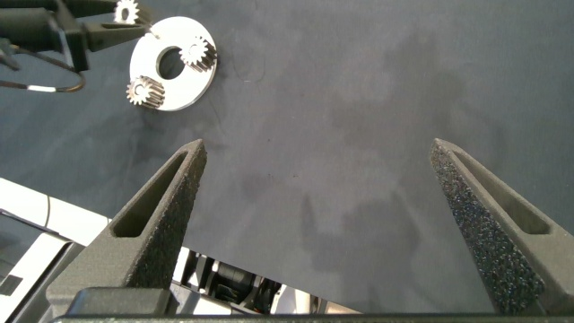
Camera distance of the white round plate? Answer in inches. ~15.9 inches
